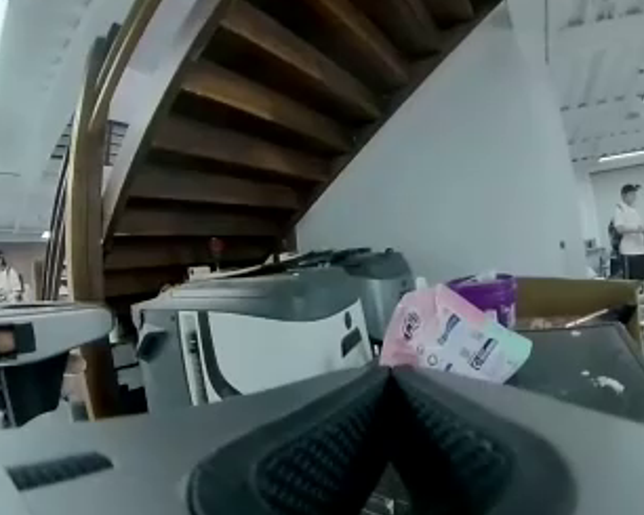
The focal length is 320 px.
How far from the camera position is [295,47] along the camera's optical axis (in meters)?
1.18

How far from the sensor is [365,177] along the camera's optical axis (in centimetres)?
193.9

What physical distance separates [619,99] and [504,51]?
8.451 feet

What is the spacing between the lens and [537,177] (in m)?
1.42

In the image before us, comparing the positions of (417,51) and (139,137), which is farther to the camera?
(417,51)

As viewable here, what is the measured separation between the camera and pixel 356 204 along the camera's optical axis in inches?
78.50

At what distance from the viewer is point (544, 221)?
4.722 feet

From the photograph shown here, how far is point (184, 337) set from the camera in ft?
2.83

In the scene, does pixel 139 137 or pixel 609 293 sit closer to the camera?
pixel 609 293

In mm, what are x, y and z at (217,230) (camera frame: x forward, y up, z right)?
(1937, 156, -632)

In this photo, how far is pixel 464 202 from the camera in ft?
5.36

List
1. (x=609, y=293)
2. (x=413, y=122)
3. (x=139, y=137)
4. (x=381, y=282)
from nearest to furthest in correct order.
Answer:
1. (x=609, y=293)
2. (x=139, y=137)
3. (x=381, y=282)
4. (x=413, y=122)

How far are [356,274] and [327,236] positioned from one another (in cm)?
78.9

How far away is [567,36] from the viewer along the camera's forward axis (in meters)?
1.53

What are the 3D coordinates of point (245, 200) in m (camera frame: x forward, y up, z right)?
(1.844, 0.321, -0.449)

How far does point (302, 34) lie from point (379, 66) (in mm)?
468

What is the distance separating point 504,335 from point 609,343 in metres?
0.27

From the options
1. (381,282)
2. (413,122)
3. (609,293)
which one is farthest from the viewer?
(413,122)

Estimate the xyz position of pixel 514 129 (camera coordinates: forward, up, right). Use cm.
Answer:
(143.8, 69.9, 104.0)

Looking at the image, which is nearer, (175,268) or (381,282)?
(381,282)

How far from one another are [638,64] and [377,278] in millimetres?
3188

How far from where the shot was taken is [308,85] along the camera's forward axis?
1.38 meters

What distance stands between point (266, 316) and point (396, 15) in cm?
144.9
